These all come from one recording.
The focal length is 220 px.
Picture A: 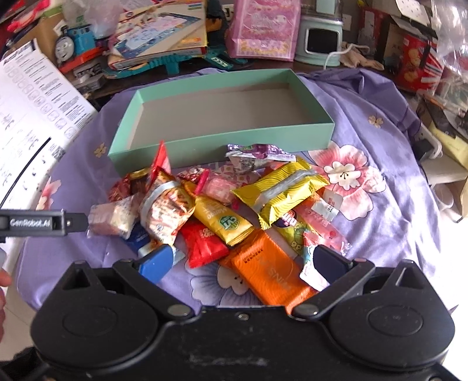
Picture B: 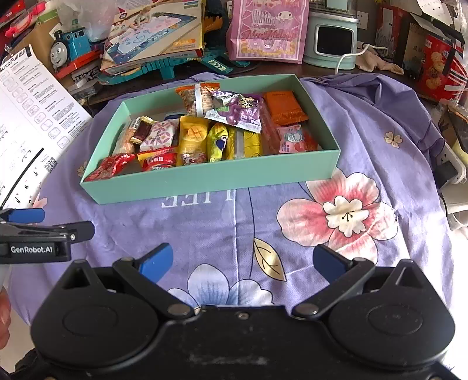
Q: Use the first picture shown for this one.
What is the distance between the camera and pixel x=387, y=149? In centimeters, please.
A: 36.5 cm.
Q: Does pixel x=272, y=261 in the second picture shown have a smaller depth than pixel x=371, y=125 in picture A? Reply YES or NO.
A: YES.
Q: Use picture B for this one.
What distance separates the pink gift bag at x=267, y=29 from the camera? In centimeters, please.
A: 44.0 cm.
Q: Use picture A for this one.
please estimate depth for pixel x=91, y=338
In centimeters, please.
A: 3.6 cm.
